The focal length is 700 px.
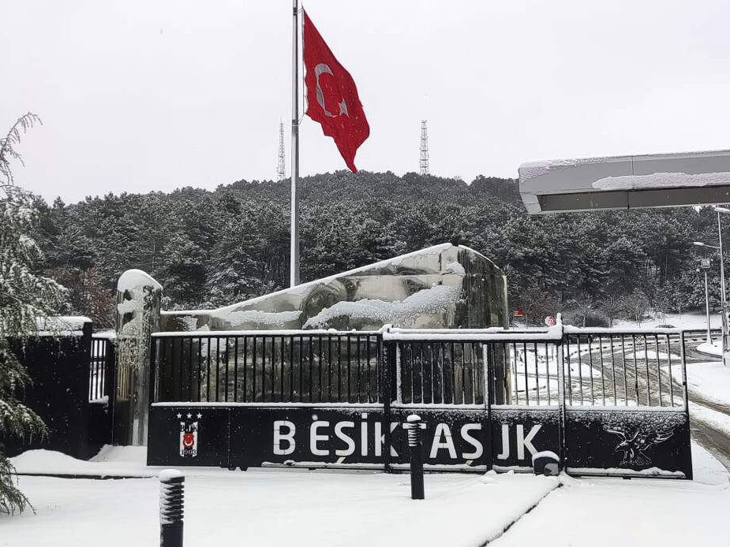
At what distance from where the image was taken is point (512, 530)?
568 centimetres

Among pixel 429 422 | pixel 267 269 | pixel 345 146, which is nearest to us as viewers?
pixel 429 422

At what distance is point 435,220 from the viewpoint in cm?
7934

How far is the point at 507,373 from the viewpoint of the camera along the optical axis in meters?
9.46

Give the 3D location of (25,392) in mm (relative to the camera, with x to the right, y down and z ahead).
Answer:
(-4708, 1659, 9777)

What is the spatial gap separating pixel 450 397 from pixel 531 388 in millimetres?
1098

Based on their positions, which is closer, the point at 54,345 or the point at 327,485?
the point at 327,485

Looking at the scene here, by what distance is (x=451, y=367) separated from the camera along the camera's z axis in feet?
32.3

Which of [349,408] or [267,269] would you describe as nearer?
[349,408]

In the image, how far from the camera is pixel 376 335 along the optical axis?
919cm

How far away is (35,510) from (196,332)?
10.8ft

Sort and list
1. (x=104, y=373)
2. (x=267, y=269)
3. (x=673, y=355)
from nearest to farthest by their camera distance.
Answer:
1. (x=104, y=373)
2. (x=673, y=355)
3. (x=267, y=269)

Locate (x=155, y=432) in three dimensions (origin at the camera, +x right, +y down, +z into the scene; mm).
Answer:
(-2829, 2152, 9527)

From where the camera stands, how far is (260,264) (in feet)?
233

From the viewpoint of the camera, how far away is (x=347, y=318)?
433 inches

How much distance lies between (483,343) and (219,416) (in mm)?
3640

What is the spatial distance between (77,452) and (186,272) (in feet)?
191

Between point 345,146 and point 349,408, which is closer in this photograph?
point 349,408

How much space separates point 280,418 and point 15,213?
412cm

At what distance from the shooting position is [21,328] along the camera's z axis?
681 cm

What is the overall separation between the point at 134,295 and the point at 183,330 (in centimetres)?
103

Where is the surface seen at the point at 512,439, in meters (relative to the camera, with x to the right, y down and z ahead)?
(1.81, 2.03, 8.60)

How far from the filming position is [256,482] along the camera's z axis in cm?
840
